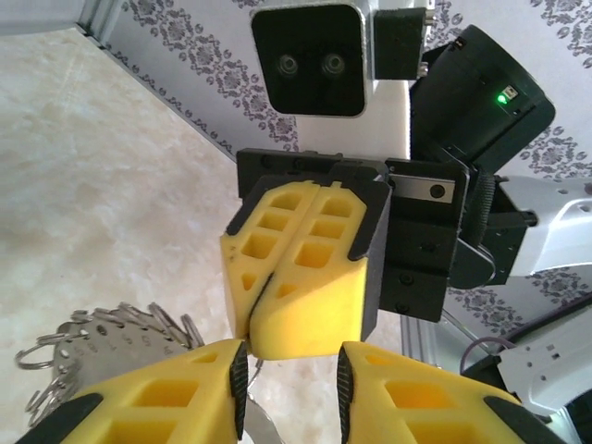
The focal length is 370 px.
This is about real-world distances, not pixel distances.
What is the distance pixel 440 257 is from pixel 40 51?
1.816 ft

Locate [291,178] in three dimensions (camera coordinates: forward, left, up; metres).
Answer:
(0.146, -0.001, 0.018)

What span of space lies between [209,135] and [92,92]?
234 mm

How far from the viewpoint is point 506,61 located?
0.590 feet

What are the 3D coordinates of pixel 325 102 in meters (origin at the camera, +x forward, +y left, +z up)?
(0.142, -0.014, 0.048)

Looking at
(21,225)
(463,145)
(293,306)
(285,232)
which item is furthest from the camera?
(21,225)

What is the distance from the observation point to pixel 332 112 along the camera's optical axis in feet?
0.471

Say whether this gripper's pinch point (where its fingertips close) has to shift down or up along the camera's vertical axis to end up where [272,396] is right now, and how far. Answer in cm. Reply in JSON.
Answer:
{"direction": "down", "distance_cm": 14.1}

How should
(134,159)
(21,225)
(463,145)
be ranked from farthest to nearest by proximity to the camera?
(134,159) → (21,225) → (463,145)

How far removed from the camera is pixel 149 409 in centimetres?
6.0

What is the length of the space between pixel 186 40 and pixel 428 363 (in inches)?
26.80

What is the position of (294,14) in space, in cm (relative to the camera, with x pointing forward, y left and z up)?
(12.2, -0.2, 7.1)

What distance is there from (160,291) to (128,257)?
4.8 cm

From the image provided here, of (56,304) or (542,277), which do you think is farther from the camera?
(542,277)

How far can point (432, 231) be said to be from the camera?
0.152m

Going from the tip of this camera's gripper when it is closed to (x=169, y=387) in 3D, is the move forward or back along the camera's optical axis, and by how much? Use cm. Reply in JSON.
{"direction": "back", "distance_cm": 2.2}

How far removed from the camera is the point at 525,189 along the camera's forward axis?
262mm

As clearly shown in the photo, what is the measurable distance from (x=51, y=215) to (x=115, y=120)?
189 mm

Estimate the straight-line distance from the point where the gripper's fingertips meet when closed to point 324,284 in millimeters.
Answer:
22

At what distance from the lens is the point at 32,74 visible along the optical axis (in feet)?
1.421

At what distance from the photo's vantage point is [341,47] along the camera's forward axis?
0.125m

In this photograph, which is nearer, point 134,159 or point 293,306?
point 293,306

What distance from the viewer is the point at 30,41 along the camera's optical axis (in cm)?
46.7

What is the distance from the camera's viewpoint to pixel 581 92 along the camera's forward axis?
53.0cm

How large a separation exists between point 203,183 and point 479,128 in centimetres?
39.2

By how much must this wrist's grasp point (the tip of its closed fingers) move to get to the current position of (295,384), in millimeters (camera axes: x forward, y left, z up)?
(306, -6, -141)
